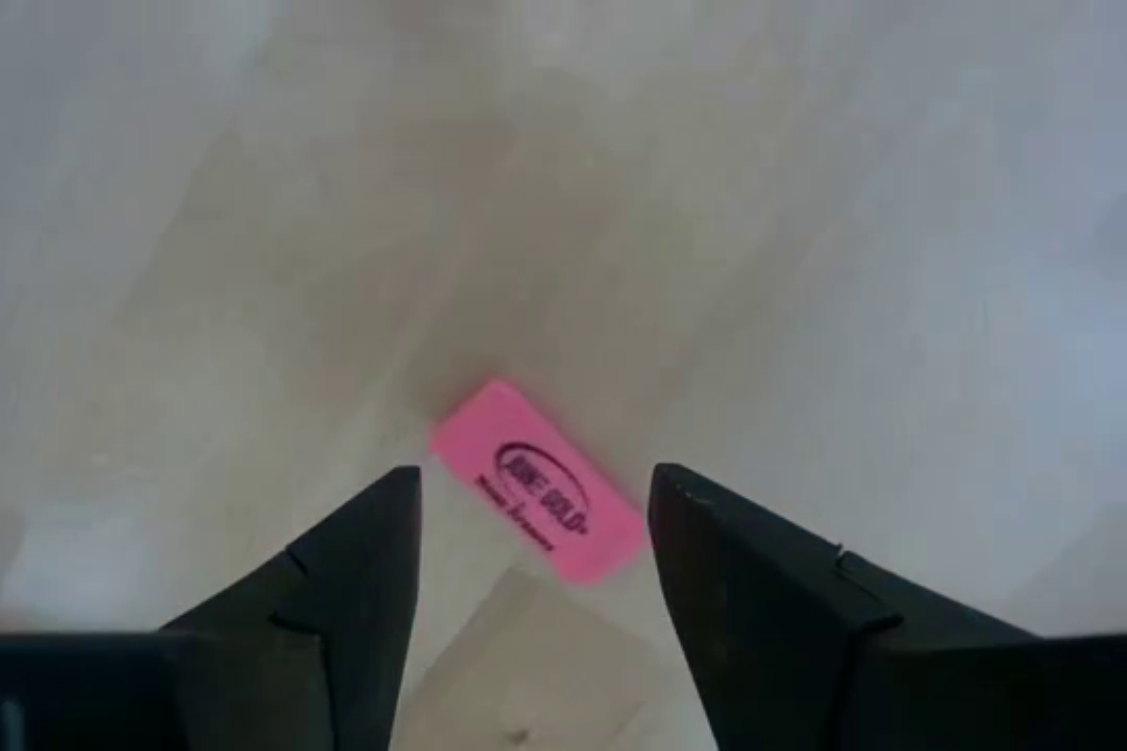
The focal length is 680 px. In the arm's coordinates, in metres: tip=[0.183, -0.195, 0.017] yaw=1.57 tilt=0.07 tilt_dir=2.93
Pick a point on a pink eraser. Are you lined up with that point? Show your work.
Pink eraser: pixel (537, 507)
Spot straight below the gripper: (516, 448)
Gap right in the image ~ 0.004 m
Gap up in the image ~ -0.012 m
Image right, in the arm's axes = (cos(yaw), sin(yaw)) = (cos(1.57), sin(1.57)) = (0.001, 1.000)
Image up, in the arm's axes = (-sin(yaw), cos(yaw)) = (-1.000, 0.001)
Move = gap right * image right + gap up * image up = 0.004 * (0.001, 1.000) + (-0.012) * (-1.000, 0.001) = (0.012, 0.004) m
Goal = tip + move = (0.183, -0.195) + (0.012, 0.004) = (0.195, -0.191) m
Length of the move = sqrt(0.012**2 + 0.004**2) = 0.013 m
Lined up (within 0.02 m)? 0.013 < 0.02, so yes
